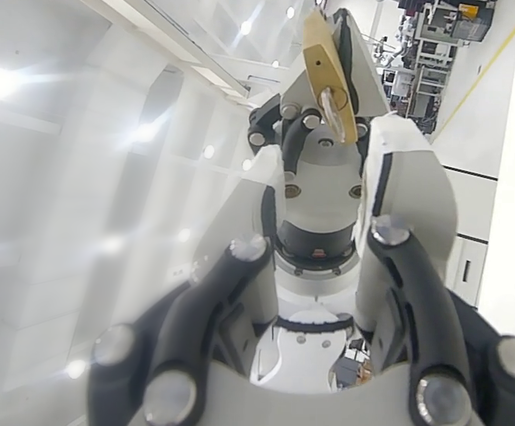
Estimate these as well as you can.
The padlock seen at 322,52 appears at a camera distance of 0.13 m.
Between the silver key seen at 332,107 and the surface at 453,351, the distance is 0.09 m.
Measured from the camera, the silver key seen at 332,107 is 0.13 m away.
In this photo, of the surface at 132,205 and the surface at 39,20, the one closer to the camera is the surface at 39,20.
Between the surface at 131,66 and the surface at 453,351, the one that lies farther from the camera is the surface at 131,66.
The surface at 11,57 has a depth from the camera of 2.66 m.
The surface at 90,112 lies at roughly 3.45 m from the camera.
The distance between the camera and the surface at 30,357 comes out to 3.88 m.
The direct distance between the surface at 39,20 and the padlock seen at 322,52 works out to 3.37 m.
